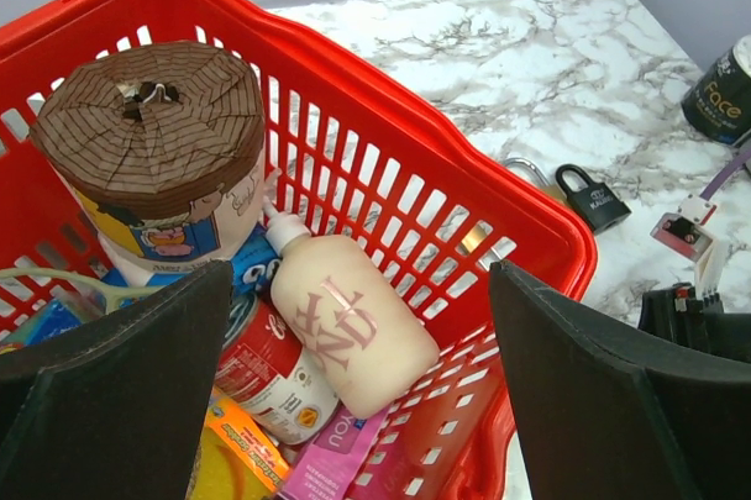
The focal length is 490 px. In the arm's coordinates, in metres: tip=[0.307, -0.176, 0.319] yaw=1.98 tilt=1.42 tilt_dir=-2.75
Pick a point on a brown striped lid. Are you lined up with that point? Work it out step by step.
Brown striped lid: pixel (155, 126)
Where the gripper would land if it went straight down: (319, 404)
Error right in the picture ≈ -0.102 m
Error up in the picture ≈ 0.105 m
Picture right, in the arm's axes = (cos(yaw), sin(yaw)) = (cos(1.98), sin(1.98)) = (-0.398, 0.917)
Picture up, in the arm's axes = (-sin(yaw), cos(yaw)) = (-0.917, -0.398)
Move = error right * picture right + error up * picture up = -0.102 * (-0.398, 0.917) + 0.105 * (-0.917, -0.398) = (-0.056, -0.135) m
New position = tip + move = (0.307, -0.176) + (-0.056, -0.135) = (0.251, -0.311) m
Length of the move = sqrt((-0.056)^2 + (-0.135)^2) = 0.146 m
Lined up (within 0.02 m)? 0.146 >= 0.02, so no
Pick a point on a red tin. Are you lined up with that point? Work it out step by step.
Red tin: pixel (272, 373)
Where the gripper would land if it went straight down: (319, 404)
Error right in the picture ≈ -0.035 m
Error up in the picture ≈ 0.015 m
Picture right, in the arm's axes = (cos(yaw), sin(yaw)) = (cos(1.98), sin(1.98)) = (-0.398, 0.917)
Picture up, in the arm's axes = (-sin(yaw), cos(yaw)) = (-0.917, -0.398)
Move = error right * picture right + error up * picture up = -0.035 * (-0.398, 0.917) + 0.015 * (-0.917, -0.398) = (0.000, -0.038) m
New position = tip + move = (0.307, -0.176) + (0.000, -0.038) = (0.307, -0.214) m
Length of the move = sqrt(0.000^2 + (-0.038)^2) = 0.038 m
Lined up (within 0.02 m)? 0.038 >= 0.02, so no
